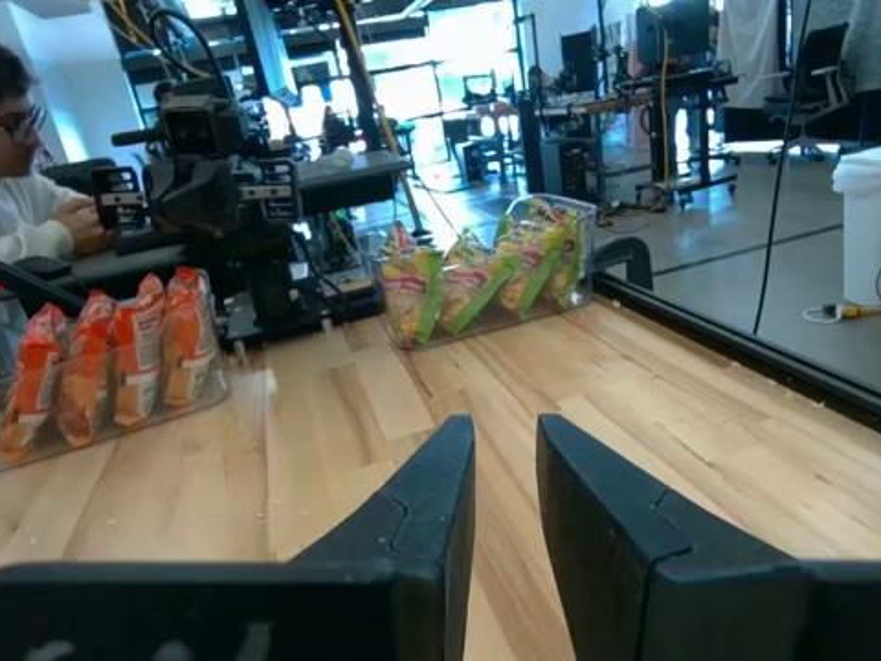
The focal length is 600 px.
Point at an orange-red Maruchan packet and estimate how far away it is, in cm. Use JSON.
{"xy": [41, 347], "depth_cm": 52.9}
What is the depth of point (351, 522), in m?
0.066
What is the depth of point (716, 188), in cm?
496.9
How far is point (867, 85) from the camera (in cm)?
413.7
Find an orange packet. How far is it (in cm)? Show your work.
Pixel: (188, 338)
Edges: (164, 336), (213, 336)
Apparent size = 213 − 164 = 49 px
Real size ≈ 4.5 cm
Depth = focal length × real size ÷ apparent size = 600 × 4.5 ÷ 49 = 55.1 cm
